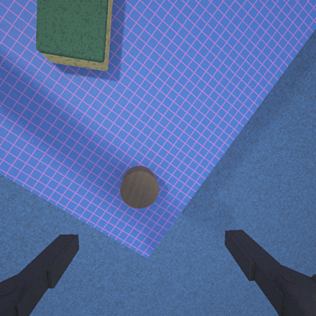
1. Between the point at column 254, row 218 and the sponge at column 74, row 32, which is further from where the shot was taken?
The point at column 254, row 218
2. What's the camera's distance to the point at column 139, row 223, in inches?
8.8in
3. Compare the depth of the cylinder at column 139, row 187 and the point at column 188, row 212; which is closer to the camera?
The cylinder at column 139, row 187
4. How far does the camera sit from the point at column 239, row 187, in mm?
968mm
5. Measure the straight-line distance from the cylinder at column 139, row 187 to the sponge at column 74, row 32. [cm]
16.3cm
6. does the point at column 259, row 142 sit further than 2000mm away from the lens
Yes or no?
No
